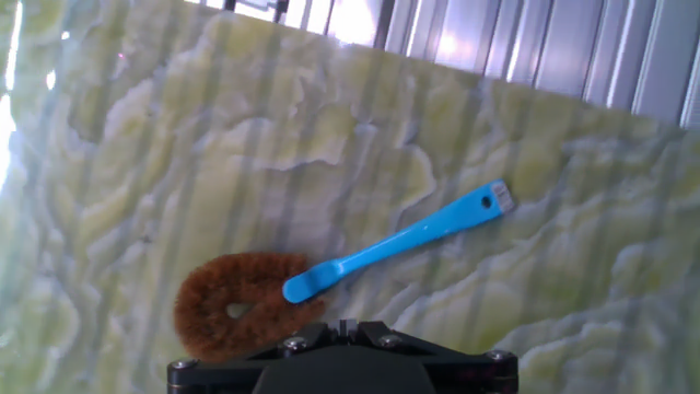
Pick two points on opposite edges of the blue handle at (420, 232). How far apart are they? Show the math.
Actual size ≈ 18.4 cm
Edge pixels: (284, 296), (509, 192)
Size in the image = √((509 − 284)² + (296 − 192)²) = 248 px
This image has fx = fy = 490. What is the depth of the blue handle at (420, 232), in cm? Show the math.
Distance from the camera = focal length × actual size / size in the image = 490 × 18.4 / 248 = 36.4 cm
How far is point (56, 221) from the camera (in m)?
0.387
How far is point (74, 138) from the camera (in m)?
0.386
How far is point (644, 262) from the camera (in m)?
0.385
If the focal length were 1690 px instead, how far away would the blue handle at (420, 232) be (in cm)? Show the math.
Distance from the camera = focal length × actual size / size in the image = 1690 × 18.4 / 248 = 125.4 cm
